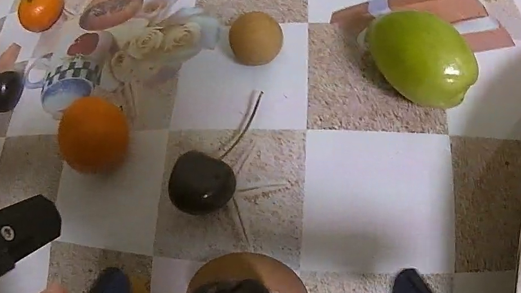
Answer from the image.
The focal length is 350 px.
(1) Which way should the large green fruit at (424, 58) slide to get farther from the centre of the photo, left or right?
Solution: right
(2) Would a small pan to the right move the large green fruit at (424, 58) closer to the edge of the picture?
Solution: no
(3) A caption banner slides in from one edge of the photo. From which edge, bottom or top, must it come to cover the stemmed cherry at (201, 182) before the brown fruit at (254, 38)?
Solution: bottom
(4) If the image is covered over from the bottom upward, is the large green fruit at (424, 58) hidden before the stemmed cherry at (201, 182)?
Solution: no
